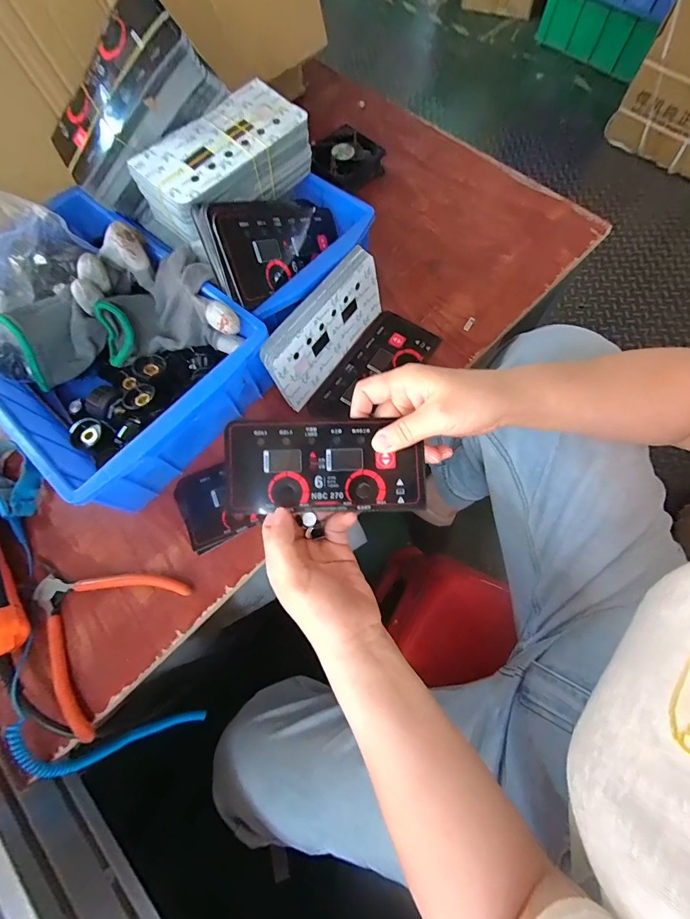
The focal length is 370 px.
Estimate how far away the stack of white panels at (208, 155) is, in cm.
34.8
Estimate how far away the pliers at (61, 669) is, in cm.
31.4
